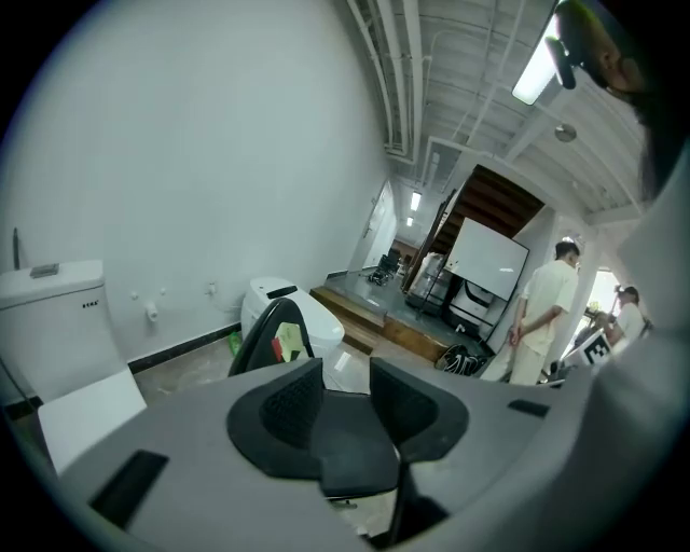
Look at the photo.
Pixel x=242, y=353 to pixel x=215, y=369, how far?
[A] 1.64m
[B] 1.01m
[C] 4.30m
[D] 2.66m
[B] 1.01m
Of pixel x=449, y=233 and pixel x=312, y=285, which lies nearer to the camera?
[A] pixel x=312, y=285
[B] pixel x=449, y=233
[A] pixel x=312, y=285
Estimate how far from the lens pixel x=215, y=369 is.
[A] 0.46m
[B] 0.27m
[C] 1.32m
[D] 0.78m
[D] 0.78m
Nearer to camera: pixel x=397, y=145, or pixel x=242, y=353?
[A] pixel x=242, y=353
[B] pixel x=397, y=145
[A] pixel x=242, y=353
Pixel x=335, y=178: more than 1m from the lens or not?
[A] Yes
[B] No
[A] Yes
